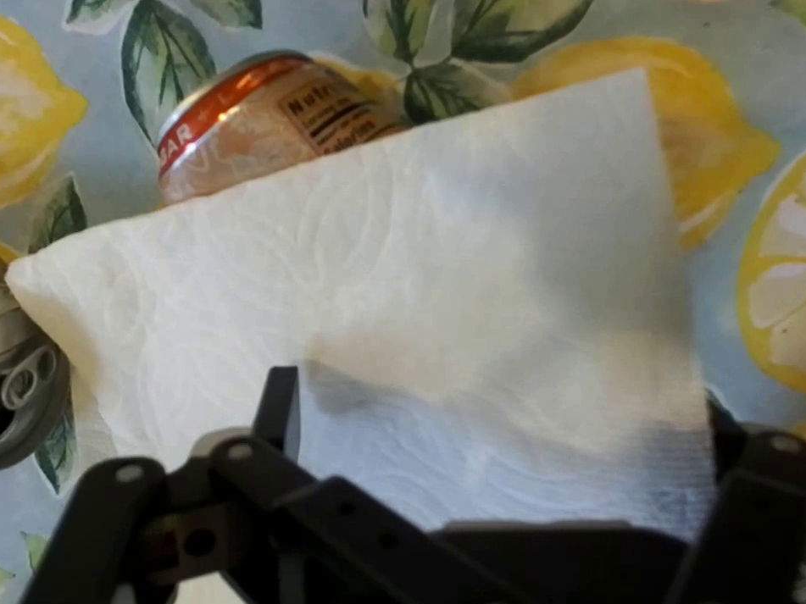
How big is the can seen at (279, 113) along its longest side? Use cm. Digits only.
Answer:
5.3
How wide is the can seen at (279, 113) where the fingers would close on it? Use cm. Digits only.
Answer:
2.9
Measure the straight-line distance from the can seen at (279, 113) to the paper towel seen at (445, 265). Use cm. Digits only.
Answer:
5.5
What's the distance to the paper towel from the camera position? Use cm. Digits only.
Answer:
13.8
